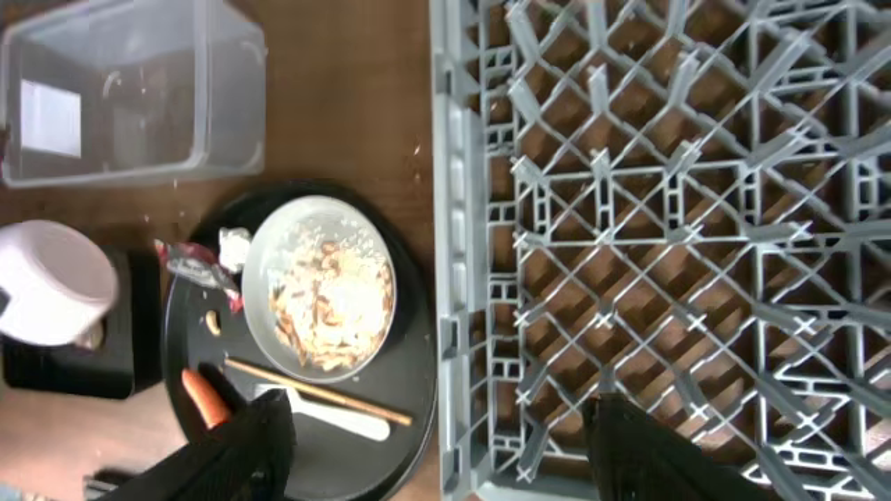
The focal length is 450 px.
Operator: Looking at the gripper, is the shallow black tray at (348, 466) off to its left or its right?
Robot: Left.
Operator: For alignment with the thin wooden chopstick, what lateral step should the arm take?
Robot: Left by 11.8 centimetres.
Operator: How far does the hand need to go straight ahead to be even with the shallow black tray at (348, 466)?
Robot: 25.5 centimetres.
Operator: Robot self-check: advance 70 centimetres in gripper direction; still short of the thin wooden chopstick? True or false?
Robot: False.
